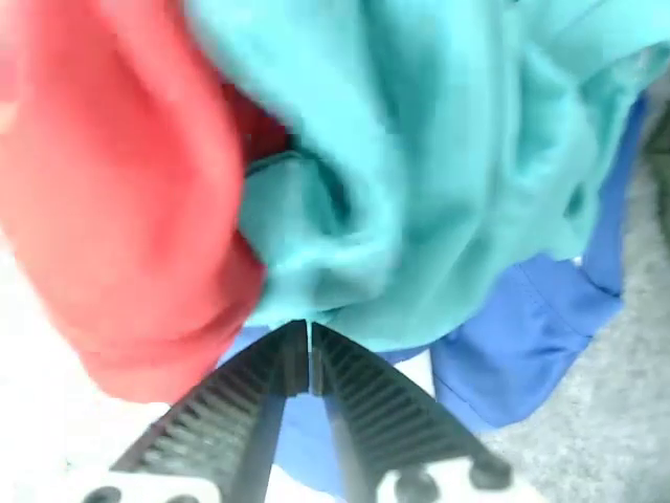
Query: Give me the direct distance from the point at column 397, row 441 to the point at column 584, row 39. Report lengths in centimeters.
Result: 14 cm.
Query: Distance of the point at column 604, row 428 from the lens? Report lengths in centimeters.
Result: 22 cm.
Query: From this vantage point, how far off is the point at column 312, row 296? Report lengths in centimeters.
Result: 13 cm.
